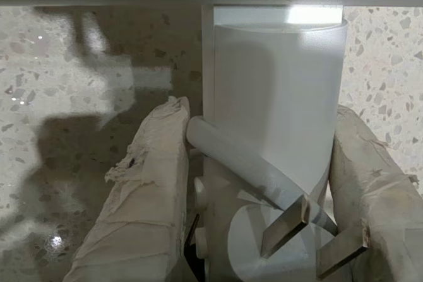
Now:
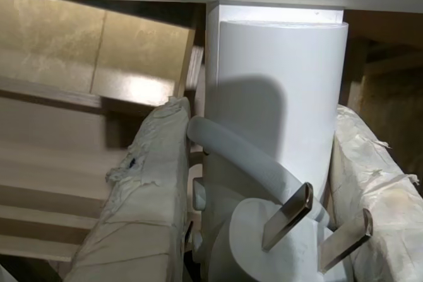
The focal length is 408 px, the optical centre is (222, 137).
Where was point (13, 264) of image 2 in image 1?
out of view
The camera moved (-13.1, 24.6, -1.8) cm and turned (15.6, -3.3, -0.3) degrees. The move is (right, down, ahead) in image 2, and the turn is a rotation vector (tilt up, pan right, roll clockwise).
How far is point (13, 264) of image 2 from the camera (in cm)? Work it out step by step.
Match in image 1: out of view, so can't triangulate
Estimated depth ≈ 71.6 cm
